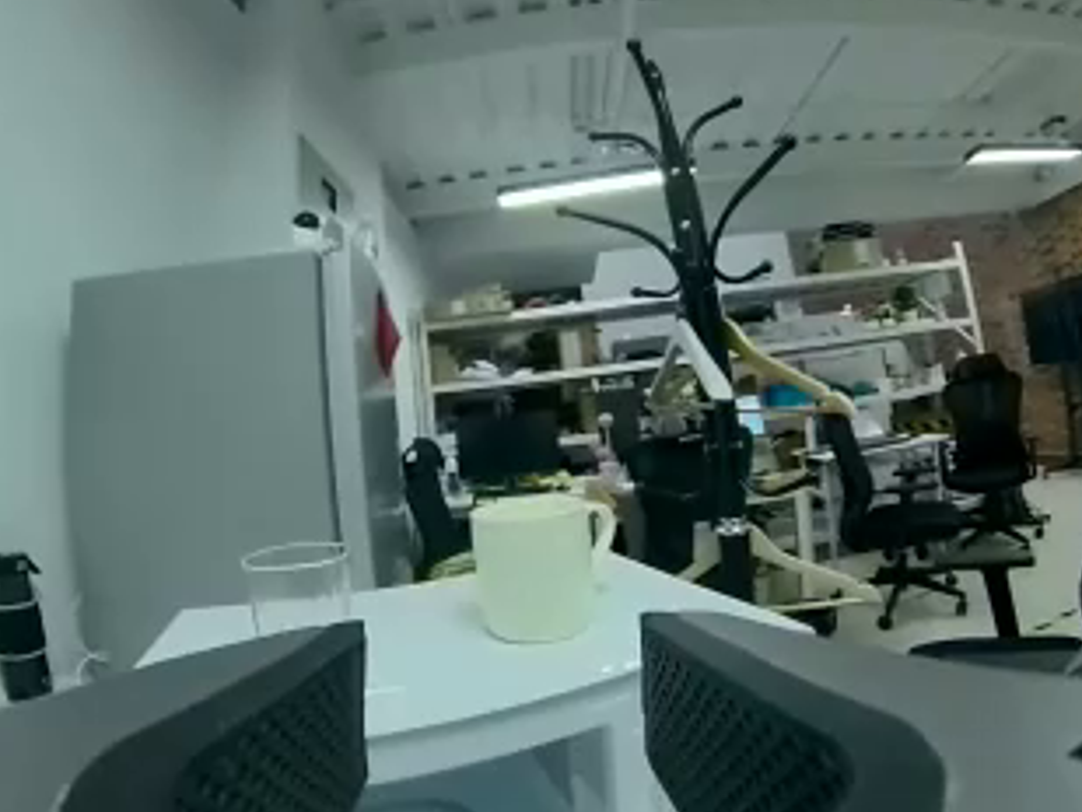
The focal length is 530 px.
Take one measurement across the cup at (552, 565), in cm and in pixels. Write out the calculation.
Physical size ~ 8.9 cm
Opposite edges: (474, 565), (600, 565)
Size in the image = 600 - 474 = 126 px
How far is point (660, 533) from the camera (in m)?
2.036
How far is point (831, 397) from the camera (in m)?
0.611
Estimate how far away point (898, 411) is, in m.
3.494
